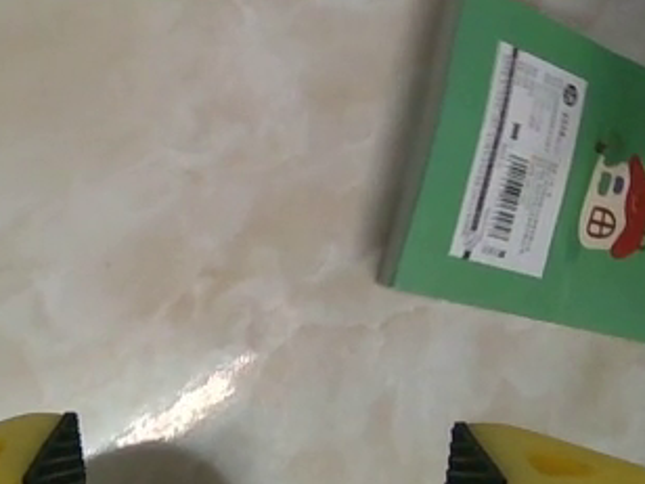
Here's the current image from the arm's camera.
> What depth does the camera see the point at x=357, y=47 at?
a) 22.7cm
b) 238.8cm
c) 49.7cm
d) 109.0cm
a)
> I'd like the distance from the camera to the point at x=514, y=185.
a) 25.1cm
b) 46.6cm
a)
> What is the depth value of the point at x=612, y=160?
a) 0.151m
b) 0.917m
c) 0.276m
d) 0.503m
c)
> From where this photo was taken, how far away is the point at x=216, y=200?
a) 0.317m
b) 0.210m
b)
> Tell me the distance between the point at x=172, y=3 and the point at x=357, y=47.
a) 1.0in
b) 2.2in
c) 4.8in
b)
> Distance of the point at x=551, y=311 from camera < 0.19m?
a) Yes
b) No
b)
